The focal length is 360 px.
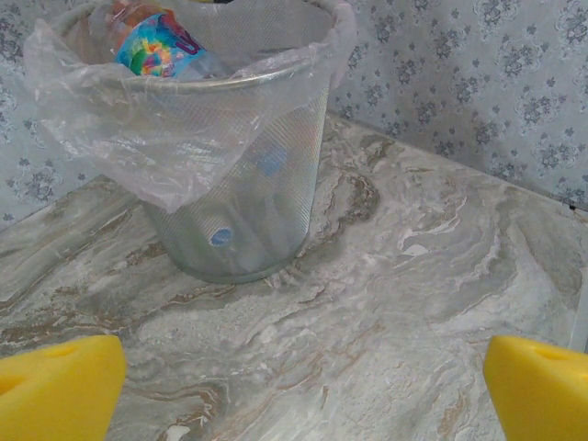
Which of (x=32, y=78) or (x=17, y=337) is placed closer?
(x=32, y=78)

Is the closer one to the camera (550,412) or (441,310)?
(550,412)

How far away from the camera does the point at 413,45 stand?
0.64 m

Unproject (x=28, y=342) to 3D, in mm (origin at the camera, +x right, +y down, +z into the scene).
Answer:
(-307, 138, 406)

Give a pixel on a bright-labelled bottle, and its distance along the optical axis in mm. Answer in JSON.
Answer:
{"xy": [163, 44], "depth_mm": 304}

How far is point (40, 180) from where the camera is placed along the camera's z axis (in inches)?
21.12

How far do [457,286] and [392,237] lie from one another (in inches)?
4.26

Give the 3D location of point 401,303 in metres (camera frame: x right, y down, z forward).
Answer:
(0.127, 0.102, 0.445)

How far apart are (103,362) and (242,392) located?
1.048ft

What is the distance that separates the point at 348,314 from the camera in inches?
17.10

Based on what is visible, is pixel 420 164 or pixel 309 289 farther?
pixel 420 164

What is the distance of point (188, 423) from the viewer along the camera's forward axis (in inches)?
13.80

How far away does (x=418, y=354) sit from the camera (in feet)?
1.31

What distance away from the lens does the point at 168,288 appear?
1.498 feet

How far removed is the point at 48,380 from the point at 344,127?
2.305 ft

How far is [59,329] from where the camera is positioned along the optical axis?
0.42 metres

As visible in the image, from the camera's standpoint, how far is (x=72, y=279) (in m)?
0.46

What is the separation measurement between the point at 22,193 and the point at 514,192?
30.11 inches
